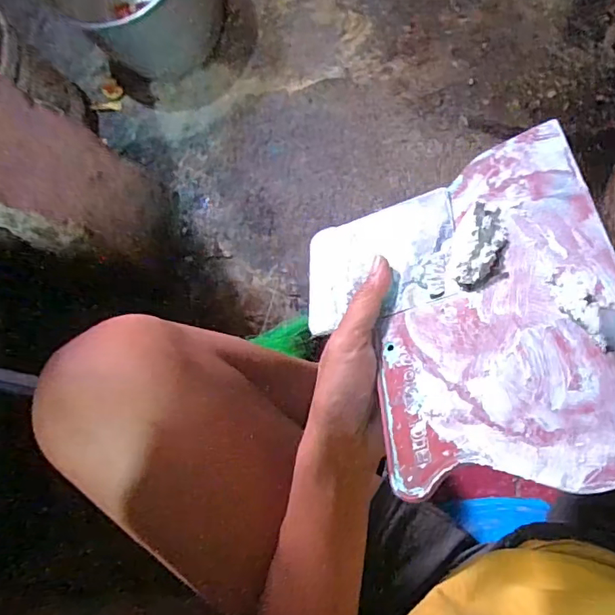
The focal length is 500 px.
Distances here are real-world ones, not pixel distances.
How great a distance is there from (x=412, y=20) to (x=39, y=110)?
0.55m

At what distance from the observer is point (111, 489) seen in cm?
30.6

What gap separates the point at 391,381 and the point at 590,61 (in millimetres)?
716

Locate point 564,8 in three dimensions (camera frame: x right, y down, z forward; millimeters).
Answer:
(407, -466, 746)

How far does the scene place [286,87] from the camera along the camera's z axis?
855 mm

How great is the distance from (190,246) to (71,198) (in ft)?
0.60

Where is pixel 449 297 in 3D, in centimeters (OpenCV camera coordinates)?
(8.3, -0.5, 27.5)

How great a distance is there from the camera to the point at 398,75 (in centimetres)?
79.1

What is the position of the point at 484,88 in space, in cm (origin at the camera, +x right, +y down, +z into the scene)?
(28.0, -33.7, 75.6)

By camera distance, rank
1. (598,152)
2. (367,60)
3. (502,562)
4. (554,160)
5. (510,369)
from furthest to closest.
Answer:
(367,60) → (598,152) → (502,562) → (554,160) → (510,369)

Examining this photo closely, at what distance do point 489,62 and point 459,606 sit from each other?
76.4 centimetres

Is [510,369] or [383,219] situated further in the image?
[383,219]

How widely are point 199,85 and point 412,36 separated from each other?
35.5 cm

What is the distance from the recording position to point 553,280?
9.41 inches

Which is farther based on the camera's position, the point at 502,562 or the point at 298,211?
the point at 298,211

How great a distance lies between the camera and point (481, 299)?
263mm

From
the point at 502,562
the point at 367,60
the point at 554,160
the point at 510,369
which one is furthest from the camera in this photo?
the point at 367,60

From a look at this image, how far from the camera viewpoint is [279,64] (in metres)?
0.87

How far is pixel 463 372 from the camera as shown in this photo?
25.1 cm

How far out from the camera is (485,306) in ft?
0.85

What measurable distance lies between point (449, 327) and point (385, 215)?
0.10 metres

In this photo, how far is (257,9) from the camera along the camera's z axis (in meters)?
0.89

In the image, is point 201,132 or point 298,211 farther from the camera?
point 201,132
